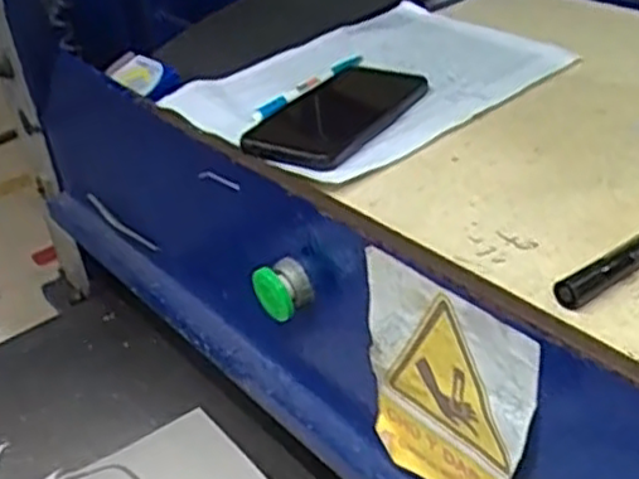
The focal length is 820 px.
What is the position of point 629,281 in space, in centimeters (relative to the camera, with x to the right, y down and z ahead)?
(16.2, 2.2, 42.4)

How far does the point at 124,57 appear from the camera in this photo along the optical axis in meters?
0.829

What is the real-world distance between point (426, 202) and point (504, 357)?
0.127 meters

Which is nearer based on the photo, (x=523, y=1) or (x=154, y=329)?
(x=523, y=1)

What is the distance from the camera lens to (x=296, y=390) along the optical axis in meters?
0.669

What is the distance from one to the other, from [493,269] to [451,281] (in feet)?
0.118

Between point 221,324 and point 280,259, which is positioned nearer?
point 280,259

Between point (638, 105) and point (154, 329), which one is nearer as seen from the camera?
point (638, 105)

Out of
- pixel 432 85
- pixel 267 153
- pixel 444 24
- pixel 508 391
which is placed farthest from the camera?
pixel 444 24

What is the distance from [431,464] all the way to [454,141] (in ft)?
0.739

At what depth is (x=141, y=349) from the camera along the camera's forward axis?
3.040 feet

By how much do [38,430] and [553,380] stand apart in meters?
0.601

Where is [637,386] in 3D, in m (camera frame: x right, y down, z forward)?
(0.141, 0.065, 0.359)

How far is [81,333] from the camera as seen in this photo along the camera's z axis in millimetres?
977

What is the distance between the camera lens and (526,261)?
0.459m

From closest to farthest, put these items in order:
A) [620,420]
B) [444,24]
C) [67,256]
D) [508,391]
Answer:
1. [620,420]
2. [508,391]
3. [444,24]
4. [67,256]

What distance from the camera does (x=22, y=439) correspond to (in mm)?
826

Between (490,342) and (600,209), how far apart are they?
126 mm

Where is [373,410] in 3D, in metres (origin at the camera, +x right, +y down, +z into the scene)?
(0.038, 0.120, 0.575)

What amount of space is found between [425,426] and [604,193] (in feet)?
0.610

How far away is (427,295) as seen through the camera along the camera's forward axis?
46.3cm

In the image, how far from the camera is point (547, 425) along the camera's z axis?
422mm

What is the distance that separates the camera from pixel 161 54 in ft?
2.818
